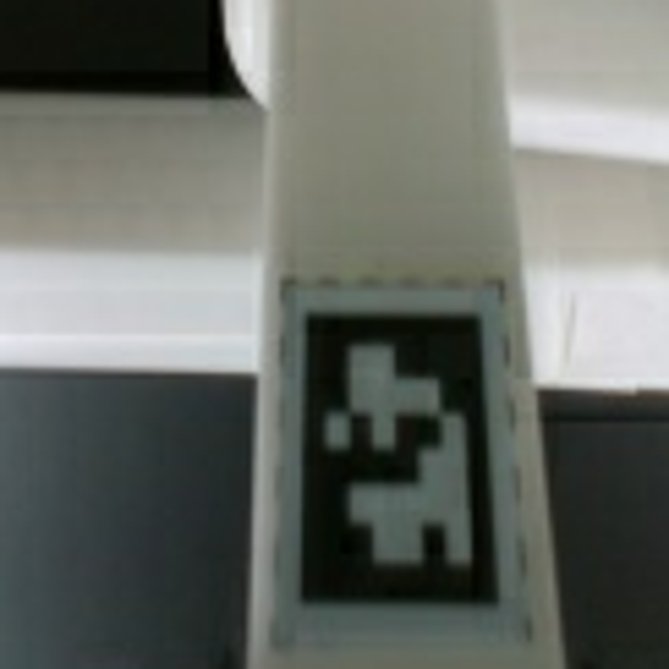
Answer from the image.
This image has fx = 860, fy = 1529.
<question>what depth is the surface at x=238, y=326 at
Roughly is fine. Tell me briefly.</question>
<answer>Roughly 180mm.</answer>
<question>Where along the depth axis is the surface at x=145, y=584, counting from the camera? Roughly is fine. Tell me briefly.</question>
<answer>About 277mm.</answer>
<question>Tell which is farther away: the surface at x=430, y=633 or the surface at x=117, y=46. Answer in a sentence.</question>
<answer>It would be the surface at x=117, y=46.</answer>
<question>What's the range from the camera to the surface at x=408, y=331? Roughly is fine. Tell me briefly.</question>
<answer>Close to 84mm.</answer>
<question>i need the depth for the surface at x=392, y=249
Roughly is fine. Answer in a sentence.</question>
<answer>It's 86mm away.</answer>
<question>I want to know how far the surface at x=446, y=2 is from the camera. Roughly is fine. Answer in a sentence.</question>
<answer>The camera is 97mm from the surface at x=446, y=2.</answer>
